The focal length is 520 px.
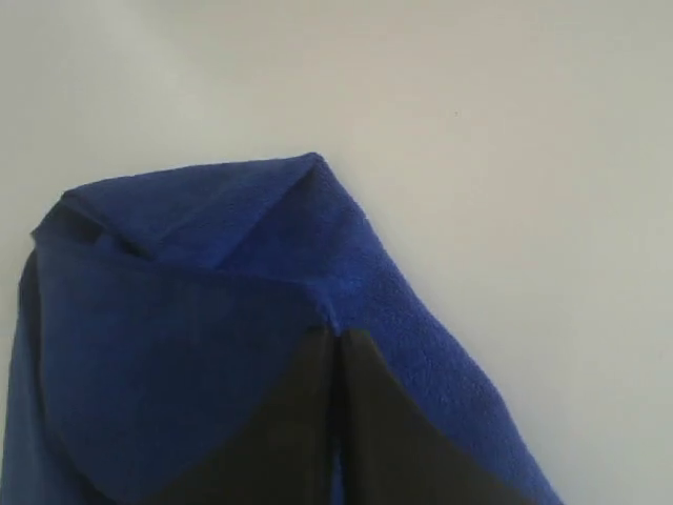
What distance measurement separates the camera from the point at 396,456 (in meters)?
0.069

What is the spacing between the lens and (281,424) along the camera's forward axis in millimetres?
77

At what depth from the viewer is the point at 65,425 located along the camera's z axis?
0.213 metres

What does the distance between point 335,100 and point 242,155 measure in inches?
2.20

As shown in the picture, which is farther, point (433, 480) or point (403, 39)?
point (403, 39)

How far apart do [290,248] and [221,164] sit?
0.197ft

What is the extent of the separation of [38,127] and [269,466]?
306 millimetres

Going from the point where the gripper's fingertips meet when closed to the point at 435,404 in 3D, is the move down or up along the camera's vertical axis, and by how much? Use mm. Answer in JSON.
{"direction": "down", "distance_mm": 28}

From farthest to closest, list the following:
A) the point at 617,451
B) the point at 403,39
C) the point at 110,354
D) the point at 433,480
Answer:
the point at 403,39
the point at 110,354
the point at 617,451
the point at 433,480

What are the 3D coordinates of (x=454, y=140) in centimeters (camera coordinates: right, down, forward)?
(5.6, -4.2, 24.3)

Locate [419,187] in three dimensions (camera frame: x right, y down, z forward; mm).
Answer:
(39, -20, 239)

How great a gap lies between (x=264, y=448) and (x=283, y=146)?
207mm

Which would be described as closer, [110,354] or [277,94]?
[110,354]

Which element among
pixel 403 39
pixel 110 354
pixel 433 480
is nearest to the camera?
pixel 433 480

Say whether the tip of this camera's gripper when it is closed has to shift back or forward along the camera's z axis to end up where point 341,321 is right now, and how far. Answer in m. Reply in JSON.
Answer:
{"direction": "forward", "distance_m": 0.072}

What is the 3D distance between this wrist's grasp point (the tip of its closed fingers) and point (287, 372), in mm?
29

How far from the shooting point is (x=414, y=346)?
189 millimetres

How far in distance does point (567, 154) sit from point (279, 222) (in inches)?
5.11

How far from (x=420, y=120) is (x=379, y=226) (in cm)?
5.7

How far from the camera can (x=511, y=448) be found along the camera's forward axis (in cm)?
17.4

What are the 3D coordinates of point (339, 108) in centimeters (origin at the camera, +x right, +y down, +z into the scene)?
(0.2, -6.2, 26.4)

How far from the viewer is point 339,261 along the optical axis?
210 millimetres

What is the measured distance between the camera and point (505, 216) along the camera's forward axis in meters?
0.225

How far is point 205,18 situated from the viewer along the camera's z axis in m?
0.308

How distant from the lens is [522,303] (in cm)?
21.1

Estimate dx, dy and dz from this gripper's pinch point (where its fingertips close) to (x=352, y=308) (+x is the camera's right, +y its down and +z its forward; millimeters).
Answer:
(7, -2, 76)
